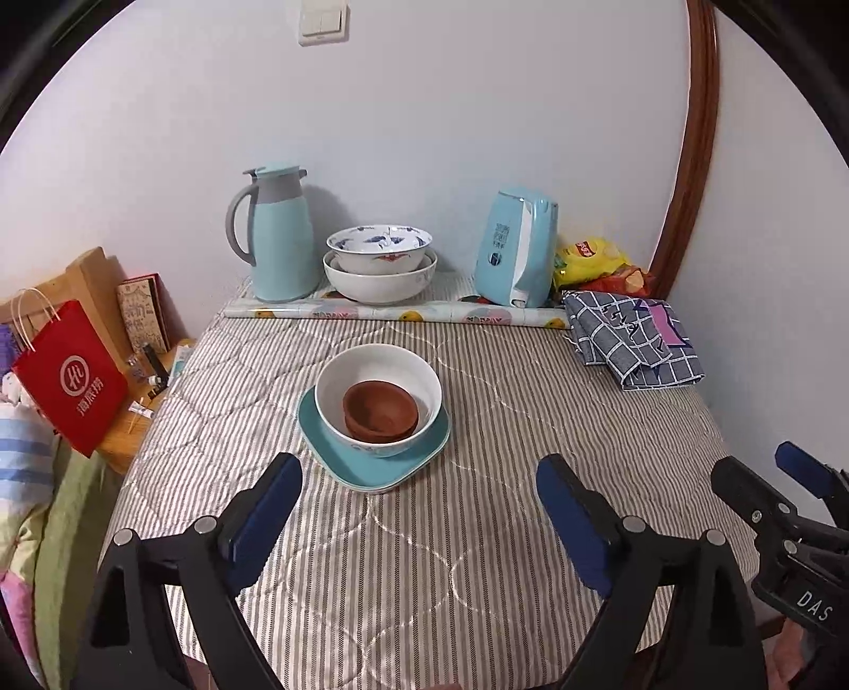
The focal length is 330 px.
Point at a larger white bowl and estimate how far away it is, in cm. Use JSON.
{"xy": [380, 283], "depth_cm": 47.5}
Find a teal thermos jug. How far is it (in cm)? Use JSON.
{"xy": [276, 233], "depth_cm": 46.7}
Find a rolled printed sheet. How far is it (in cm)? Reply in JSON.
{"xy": [397, 312], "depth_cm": 51.1}
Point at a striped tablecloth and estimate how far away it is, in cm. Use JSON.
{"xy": [477, 424], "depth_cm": 38.4}
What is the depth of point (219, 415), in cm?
36.4
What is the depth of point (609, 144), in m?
0.476
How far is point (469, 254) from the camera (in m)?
0.655
